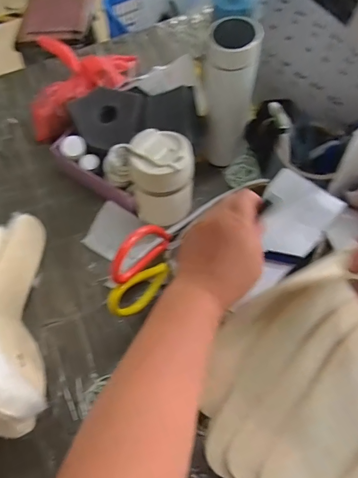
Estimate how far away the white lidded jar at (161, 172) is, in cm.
50.7
